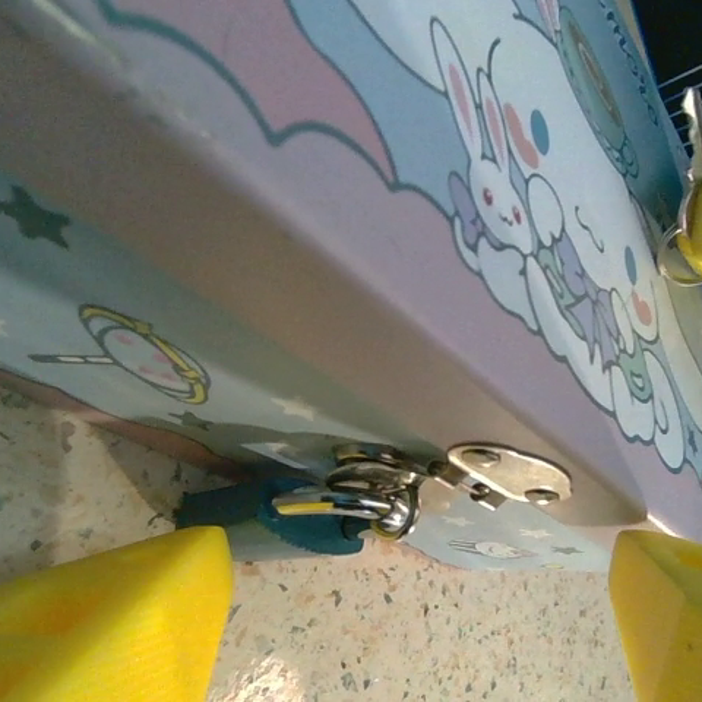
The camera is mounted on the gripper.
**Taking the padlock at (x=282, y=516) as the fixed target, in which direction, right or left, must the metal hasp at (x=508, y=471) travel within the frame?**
left

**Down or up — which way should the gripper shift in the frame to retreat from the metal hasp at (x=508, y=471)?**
down

